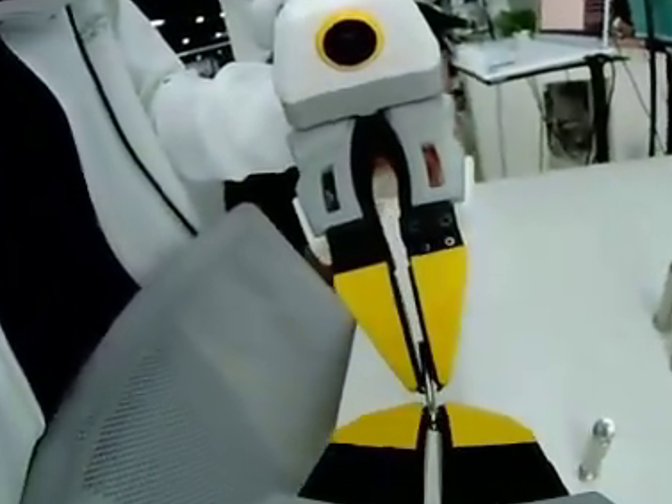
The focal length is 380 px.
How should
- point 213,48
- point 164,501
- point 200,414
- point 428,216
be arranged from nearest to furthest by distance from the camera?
point 428,216, point 164,501, point 200,414, point 213,48

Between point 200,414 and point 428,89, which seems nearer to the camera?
point 428,89

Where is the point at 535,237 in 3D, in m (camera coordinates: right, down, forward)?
(0.236, -0.016, 0.406)

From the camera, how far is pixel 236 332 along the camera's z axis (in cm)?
30.3

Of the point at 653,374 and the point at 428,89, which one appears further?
the point at 653,374

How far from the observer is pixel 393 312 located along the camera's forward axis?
131 millimetres

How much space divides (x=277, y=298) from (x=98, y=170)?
0.198 m

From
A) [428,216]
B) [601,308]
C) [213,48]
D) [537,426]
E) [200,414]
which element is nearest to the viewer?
[428,216]

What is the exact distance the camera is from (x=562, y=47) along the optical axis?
583mm

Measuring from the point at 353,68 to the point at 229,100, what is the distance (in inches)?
7.63

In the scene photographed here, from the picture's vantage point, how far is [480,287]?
1.215 feet

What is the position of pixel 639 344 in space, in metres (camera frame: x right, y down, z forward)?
(0.245, 0.082, 0.233)

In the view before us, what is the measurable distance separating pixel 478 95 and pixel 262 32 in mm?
2062

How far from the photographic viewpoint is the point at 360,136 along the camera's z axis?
179mm

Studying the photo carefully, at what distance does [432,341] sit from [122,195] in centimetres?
28.0

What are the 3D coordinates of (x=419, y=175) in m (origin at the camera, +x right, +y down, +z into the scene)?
(0.034, -0.032, 0.151)

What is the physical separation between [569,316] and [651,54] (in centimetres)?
179.4

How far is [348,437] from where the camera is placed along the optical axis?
0.088 m

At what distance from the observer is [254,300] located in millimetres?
328

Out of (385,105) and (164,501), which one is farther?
(164,501)

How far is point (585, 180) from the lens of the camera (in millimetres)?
471

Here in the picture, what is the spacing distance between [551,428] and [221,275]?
11.26 inches

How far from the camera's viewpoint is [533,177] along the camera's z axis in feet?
1.744
